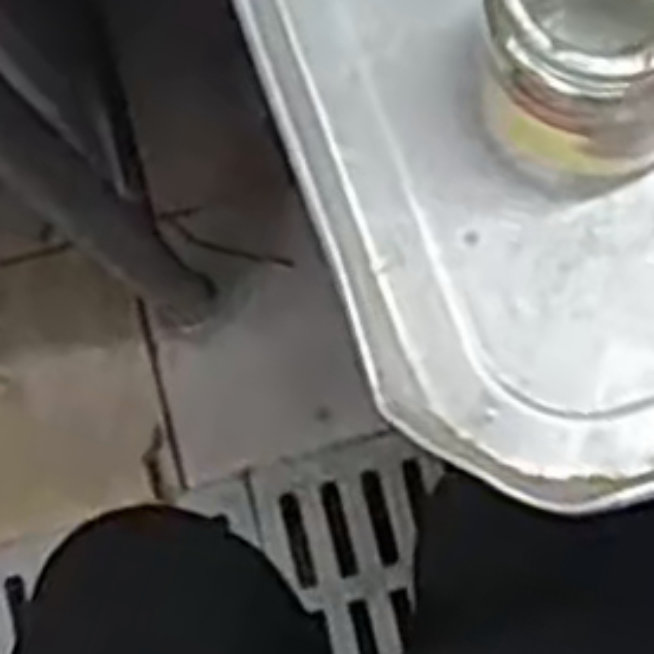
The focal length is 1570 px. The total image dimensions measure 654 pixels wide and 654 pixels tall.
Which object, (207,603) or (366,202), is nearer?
(366,202)

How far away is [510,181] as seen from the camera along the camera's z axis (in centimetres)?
48.4

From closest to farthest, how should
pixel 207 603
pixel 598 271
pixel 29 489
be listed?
pixel 598 271, pixel 207 603, pixel 29 489

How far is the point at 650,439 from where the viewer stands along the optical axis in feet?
1.50

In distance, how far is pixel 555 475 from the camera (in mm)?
459

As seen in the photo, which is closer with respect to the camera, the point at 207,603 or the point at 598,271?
the point at 598,271

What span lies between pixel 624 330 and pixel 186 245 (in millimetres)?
704

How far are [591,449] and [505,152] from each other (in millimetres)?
97

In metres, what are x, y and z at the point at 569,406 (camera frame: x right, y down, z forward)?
(0.071, 0.023, 0.461)

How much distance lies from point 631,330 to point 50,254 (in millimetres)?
764

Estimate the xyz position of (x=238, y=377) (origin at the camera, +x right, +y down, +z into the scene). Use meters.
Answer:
(-0.062, 0.036, 1.142)

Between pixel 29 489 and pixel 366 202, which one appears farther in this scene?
pixel 29 489

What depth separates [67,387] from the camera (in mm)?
1166

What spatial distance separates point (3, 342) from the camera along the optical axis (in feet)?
3.85

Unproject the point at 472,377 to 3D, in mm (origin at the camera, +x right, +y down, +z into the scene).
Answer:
(43, 15, 468)

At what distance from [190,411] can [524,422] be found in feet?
2.30

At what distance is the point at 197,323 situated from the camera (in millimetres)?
1150

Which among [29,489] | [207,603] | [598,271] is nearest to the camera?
[598,271]

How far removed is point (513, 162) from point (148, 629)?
28.4 cm

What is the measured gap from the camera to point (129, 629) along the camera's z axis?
671 millimetres

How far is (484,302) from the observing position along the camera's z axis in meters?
0.47

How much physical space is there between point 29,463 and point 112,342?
0.10 meters

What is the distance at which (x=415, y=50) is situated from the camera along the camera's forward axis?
495 mm
